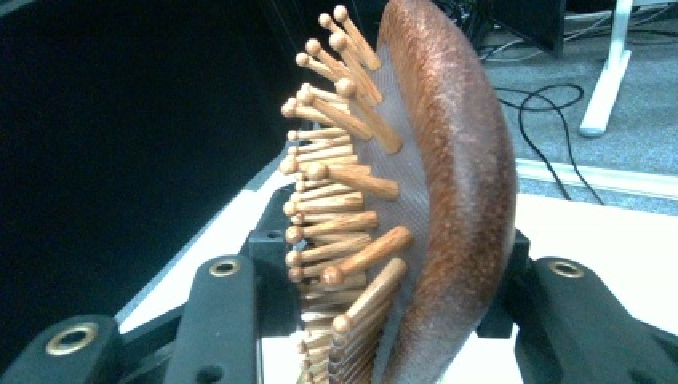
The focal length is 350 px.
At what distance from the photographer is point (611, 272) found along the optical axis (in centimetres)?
28.0

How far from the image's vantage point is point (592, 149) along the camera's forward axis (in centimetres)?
109.1

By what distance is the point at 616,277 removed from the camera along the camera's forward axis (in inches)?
10.86

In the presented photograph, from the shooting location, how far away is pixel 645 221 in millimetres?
302

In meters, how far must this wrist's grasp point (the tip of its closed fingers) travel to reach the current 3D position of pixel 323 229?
0.03

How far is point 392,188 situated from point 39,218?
3.615ft

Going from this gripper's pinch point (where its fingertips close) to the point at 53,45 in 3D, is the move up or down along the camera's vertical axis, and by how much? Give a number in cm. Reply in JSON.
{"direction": "up", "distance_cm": 35.5}

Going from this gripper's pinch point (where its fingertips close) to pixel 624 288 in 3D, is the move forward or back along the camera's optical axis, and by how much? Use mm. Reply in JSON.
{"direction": "forward", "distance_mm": 153}

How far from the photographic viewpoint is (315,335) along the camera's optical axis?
90 millimetres

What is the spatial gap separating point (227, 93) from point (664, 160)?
1.35 meters

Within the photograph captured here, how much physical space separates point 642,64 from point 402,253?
5.613ft

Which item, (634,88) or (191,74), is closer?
(191,74)

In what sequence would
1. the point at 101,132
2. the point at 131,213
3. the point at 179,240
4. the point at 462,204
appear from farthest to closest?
the point at 179,240 → the point at 131,213 → the point at 101,132 → the point at 462,204

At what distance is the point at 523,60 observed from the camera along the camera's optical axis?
154.2 cm

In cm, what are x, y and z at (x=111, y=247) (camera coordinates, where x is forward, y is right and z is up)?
(101.6, -66.7, -16.0)

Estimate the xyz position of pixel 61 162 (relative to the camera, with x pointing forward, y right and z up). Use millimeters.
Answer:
(879, -705, 78)

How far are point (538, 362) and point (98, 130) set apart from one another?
1.12 meters

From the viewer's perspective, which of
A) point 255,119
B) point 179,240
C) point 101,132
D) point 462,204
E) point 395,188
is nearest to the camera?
point 462,204

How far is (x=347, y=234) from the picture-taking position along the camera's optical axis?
0.09 meters

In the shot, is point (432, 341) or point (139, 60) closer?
point (432, 341)

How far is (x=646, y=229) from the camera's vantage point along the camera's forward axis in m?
0.30

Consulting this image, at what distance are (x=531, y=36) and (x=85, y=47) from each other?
5.251ft

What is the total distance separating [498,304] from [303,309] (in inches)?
1.85

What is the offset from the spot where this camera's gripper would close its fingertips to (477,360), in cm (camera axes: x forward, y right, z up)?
(14.4, 9.5, -11.7)

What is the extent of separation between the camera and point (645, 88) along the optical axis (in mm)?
1190

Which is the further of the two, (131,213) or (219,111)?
(219,111)

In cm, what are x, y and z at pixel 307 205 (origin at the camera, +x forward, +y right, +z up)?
(9.4, -0.8, -0.3)
